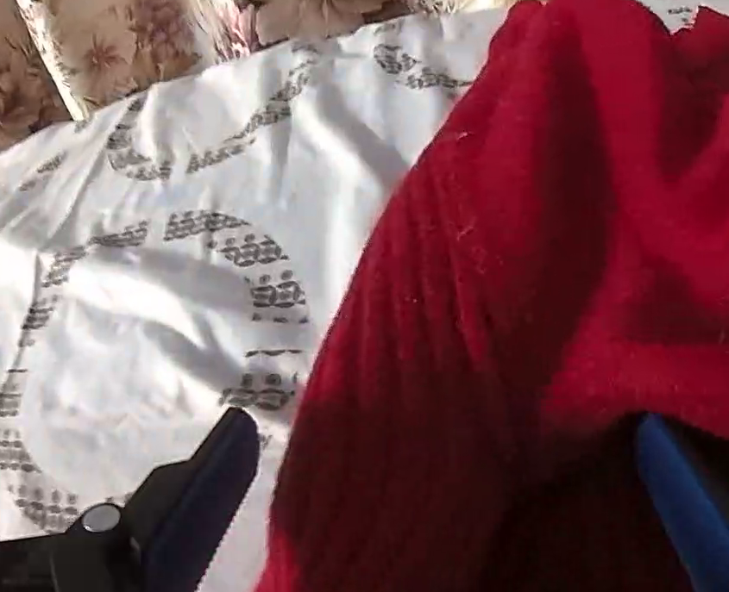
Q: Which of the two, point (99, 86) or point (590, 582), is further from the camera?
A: point (99, 86)
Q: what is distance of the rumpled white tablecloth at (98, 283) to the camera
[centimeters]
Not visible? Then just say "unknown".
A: 23.4
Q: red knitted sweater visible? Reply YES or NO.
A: YES
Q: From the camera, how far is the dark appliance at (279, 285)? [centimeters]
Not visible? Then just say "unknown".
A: unknown
